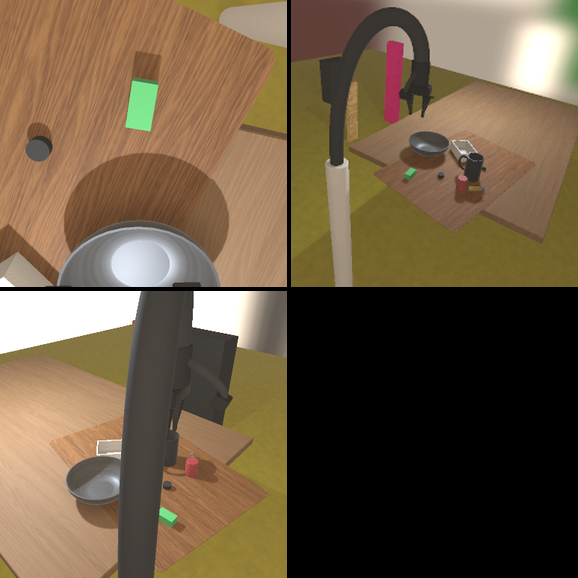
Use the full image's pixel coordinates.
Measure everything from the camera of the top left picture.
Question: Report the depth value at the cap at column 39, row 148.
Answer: Approx. 38.3 centimetres.

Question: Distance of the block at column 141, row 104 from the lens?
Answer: Approx. 35.4 centimetres.

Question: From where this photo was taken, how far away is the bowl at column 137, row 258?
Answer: Approx. 44.5 centimetres.

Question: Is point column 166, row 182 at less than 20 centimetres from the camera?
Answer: No.

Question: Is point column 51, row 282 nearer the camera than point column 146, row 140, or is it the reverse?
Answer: Point column 146, row 140.

